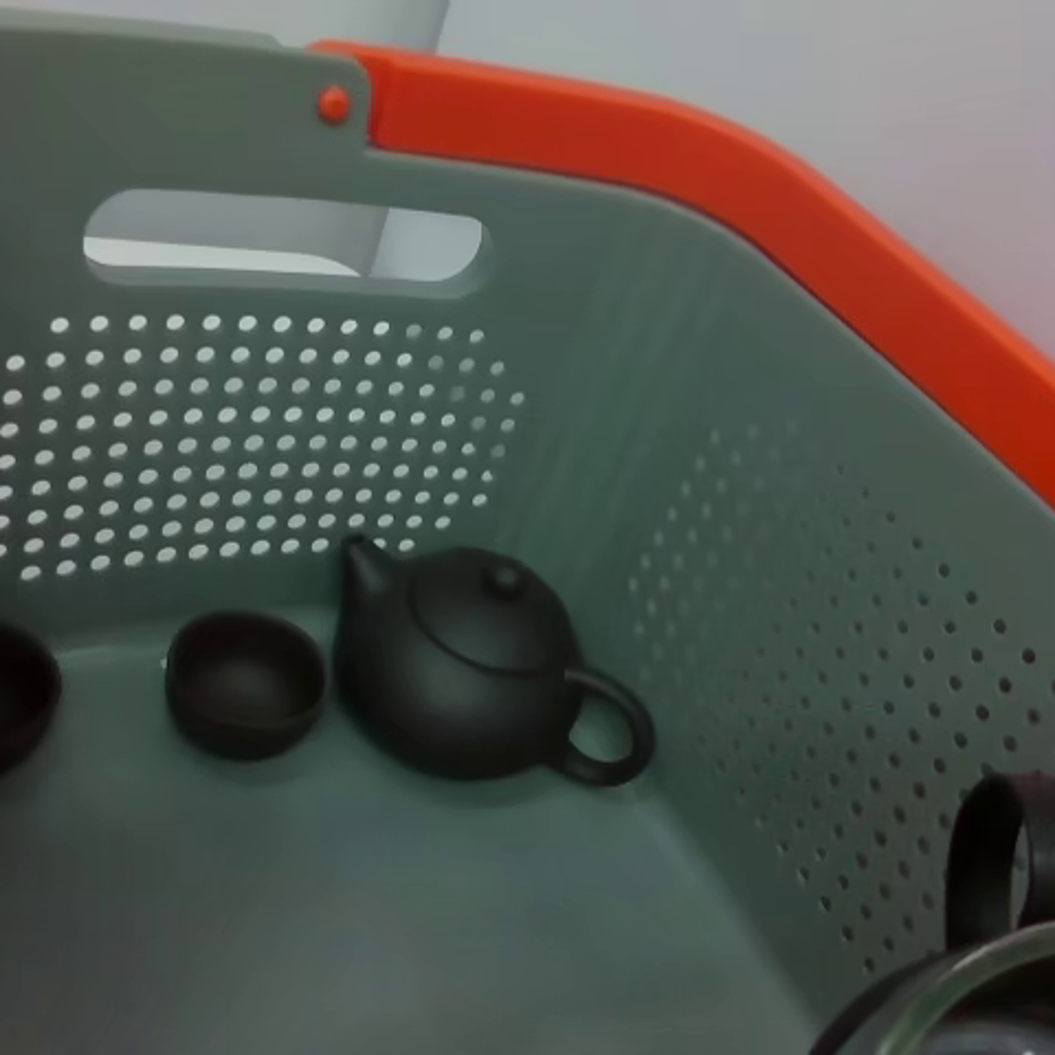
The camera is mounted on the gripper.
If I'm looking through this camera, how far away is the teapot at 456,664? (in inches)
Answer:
15.5in
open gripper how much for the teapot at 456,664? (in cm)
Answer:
8.3cm
